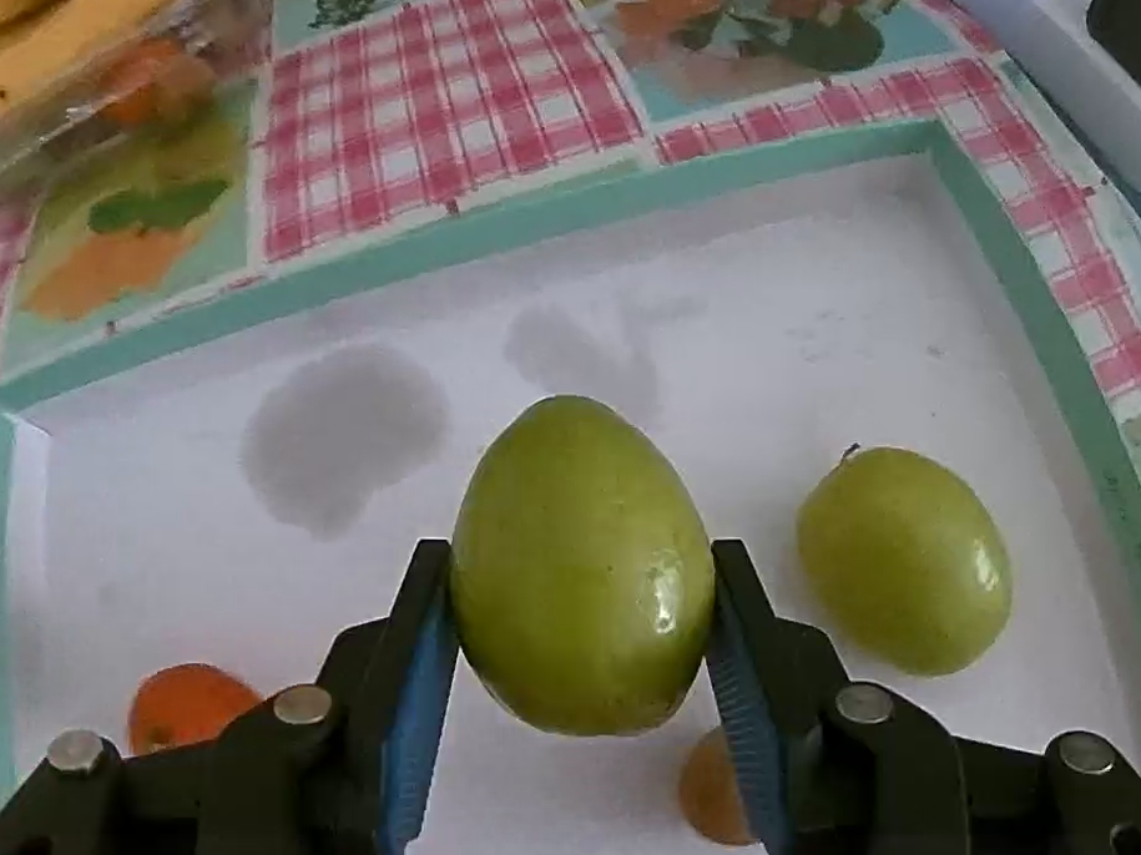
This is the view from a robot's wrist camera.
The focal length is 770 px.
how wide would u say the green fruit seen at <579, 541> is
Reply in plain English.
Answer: The green fruit seen at <579, 541> has a width of 0.037 m.
